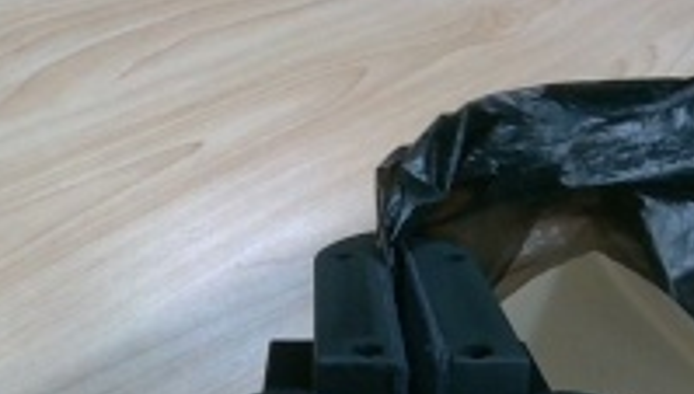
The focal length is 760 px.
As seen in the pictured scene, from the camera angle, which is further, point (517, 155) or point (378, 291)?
point (517, 155)

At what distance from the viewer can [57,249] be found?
265mm

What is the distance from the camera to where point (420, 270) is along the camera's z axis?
10.4 centimetres

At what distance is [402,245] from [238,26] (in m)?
0.270

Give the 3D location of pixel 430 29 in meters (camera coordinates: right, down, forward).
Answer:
(0.043, -0.087, 0.411)

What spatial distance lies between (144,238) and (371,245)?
0.574 feet

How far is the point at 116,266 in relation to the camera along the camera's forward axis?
267 mm

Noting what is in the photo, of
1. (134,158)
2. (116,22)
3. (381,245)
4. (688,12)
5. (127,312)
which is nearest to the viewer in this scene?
(381,245)

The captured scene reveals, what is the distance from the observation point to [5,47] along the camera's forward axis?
0.318m

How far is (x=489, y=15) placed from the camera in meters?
0.435

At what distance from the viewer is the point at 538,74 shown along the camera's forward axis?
1.355 ft

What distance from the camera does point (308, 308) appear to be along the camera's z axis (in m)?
0.279

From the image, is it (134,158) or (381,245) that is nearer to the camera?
(381,245)

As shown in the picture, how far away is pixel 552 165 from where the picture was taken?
0.132 m

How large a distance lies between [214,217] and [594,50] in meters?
0.258

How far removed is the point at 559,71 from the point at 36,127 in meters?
0.269

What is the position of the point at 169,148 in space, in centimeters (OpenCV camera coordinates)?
(-7.3, -1.9, 30.9)
